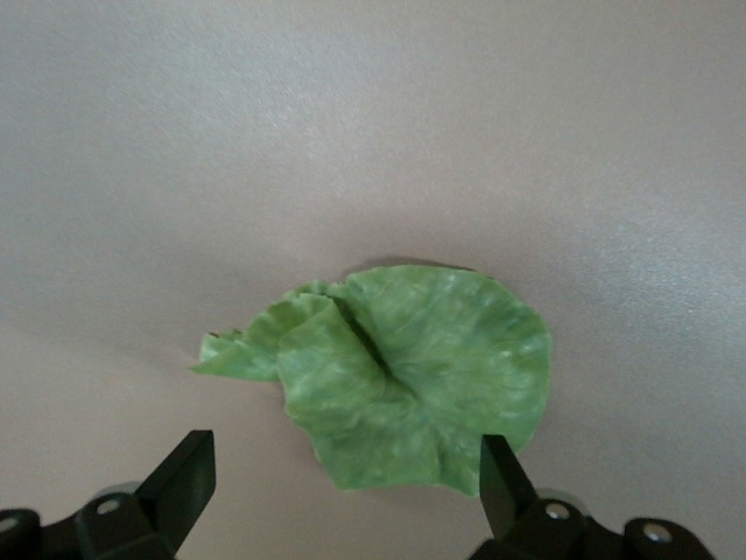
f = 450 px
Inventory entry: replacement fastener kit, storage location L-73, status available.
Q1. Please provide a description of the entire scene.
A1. A single green, ruffled leaf resembling lettuce or cabbage lies on a plain, pale beige-grey surface. Two black gripper fingers with visible metal fasteners extend from the lower corners of the image. The right finger overlaps the lower edge of the leaf in the view, and no other items are visible.

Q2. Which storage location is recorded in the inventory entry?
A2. L-73

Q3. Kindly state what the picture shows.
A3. The picture shows a crinkled green leaf, resembling lettuce or cabbage, on a plain pale surface with two black gripper fingers in the lower corners.

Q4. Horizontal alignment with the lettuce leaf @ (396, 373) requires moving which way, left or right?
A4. Right.

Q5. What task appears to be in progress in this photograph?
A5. Apparently picking up a leaf

